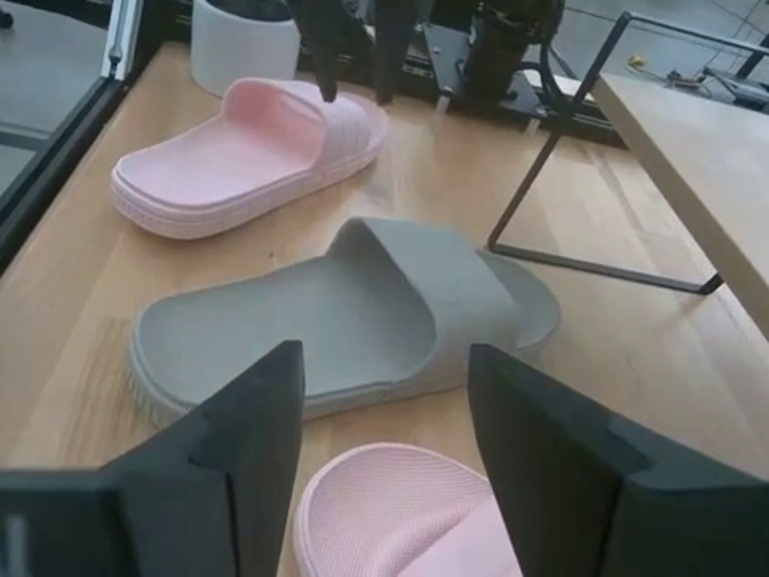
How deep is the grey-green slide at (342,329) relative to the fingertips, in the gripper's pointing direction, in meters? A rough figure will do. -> 0.17 m more.
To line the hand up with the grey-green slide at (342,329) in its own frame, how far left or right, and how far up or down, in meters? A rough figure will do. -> Move the gripper 0.01 m left and 0.07 m down.
